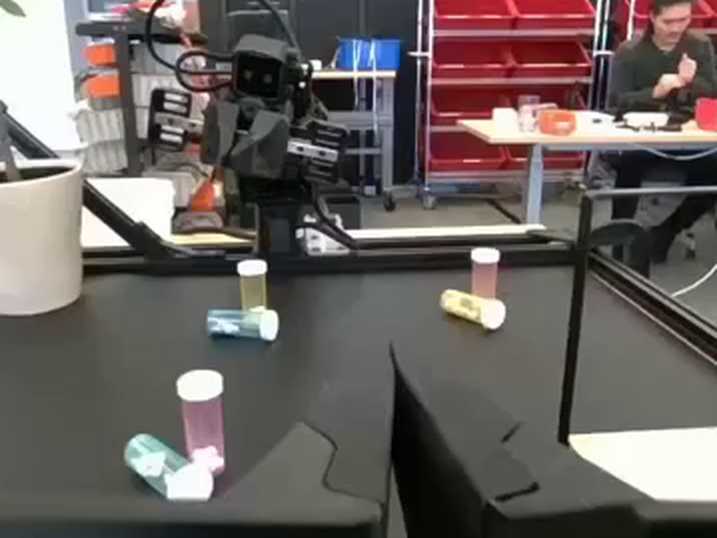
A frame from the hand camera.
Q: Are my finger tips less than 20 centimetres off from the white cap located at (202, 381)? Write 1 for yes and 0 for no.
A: 0
